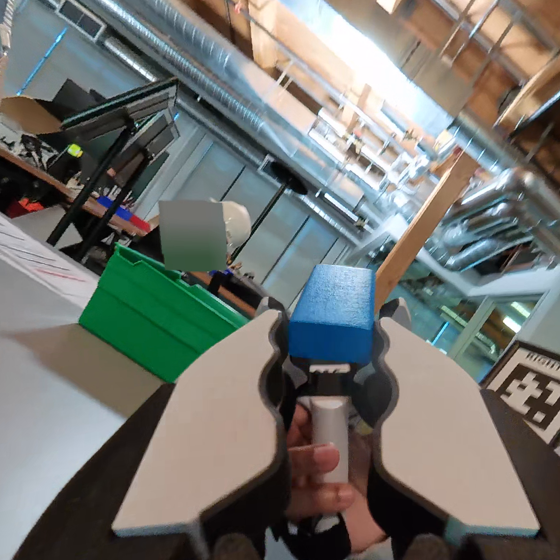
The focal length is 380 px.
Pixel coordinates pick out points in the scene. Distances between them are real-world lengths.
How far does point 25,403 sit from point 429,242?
443.7cm

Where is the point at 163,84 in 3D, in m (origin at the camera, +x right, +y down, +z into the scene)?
(-0.279, -0.487, 1.157)

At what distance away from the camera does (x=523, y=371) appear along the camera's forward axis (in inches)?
34.81

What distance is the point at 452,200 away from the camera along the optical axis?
3.117m

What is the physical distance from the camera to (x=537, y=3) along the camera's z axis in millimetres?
2560

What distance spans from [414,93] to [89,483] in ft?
10.017

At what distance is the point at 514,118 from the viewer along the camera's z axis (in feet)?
9.332

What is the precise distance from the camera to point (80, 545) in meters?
0.059

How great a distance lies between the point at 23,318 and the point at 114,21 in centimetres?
669.5

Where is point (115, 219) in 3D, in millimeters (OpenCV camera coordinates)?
(-1446, -481, 3936)

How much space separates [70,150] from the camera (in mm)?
4438

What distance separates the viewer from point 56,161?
4.465m

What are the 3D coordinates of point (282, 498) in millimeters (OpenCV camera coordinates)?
(1, 43, 68)

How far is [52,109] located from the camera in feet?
8.256

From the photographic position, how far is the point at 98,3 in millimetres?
5835
